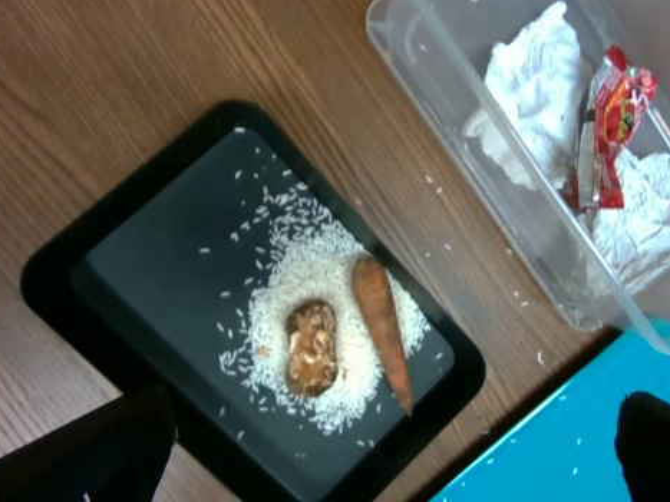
Q: is the red wrapper at x=623, y=83 on the gripper's right side
A: yes
Q: Would moving the gripper 0.8 meters in its pointing direction leave it still before the red wrapper at x=623, y=83?
A: no
Q: How far apart are the fingertips and the black tray at x=124, y=286?
A: 0.292 meters
Q: How far away is the orange-brown stick at x=372, y=291 from the hand's fingertips?
A: 0.234 meters
